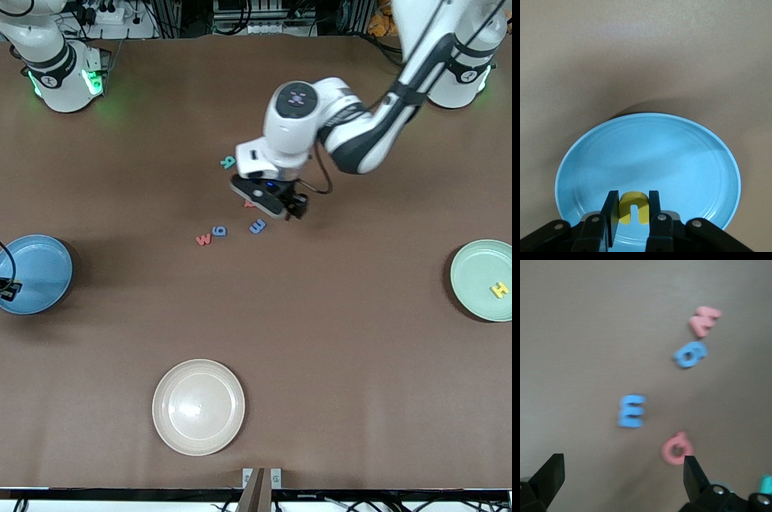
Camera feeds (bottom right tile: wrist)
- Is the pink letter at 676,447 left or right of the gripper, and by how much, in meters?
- Should be 0.058 m to the right.
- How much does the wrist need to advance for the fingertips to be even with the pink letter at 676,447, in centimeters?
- 7.8 cm or so.
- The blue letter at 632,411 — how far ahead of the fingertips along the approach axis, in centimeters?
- About 7.1 cm along the axis.
